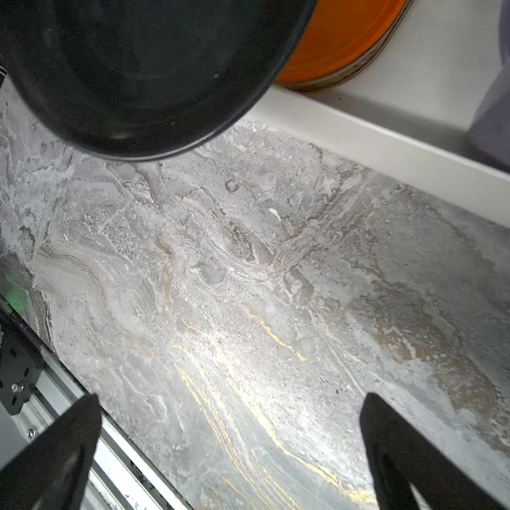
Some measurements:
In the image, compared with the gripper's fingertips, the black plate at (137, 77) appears higher.
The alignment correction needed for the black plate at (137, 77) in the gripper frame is 3.9 centimetres to the left and 9.4 centimetres up.
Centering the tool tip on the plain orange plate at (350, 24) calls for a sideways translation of 9.4 centimetres to the right.
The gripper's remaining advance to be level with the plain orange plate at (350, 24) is 19.9 centimetres.
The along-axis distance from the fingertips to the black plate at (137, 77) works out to 8.3 centimetres.
